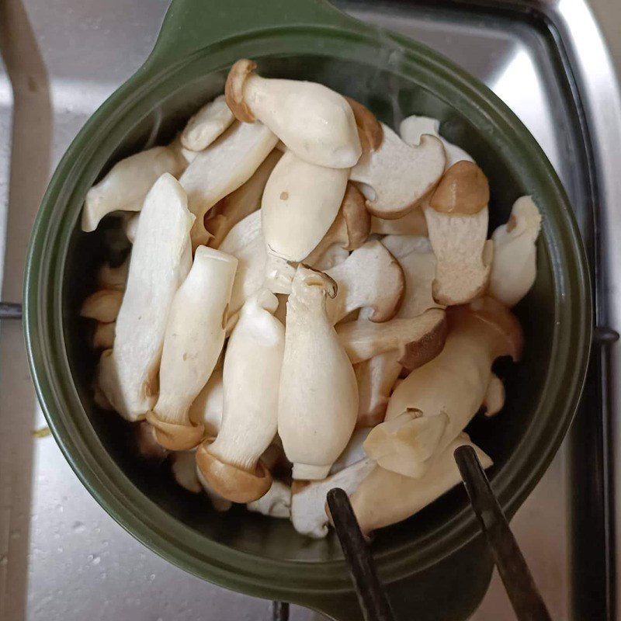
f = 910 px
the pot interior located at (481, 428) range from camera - 13.9 inches.
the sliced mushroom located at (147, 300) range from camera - 13.0 inches.
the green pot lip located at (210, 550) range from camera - 12.0 inches.
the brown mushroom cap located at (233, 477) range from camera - 12.5 inches.
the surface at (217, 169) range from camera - 13.2 inches.
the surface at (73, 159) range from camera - 12.5 inches.
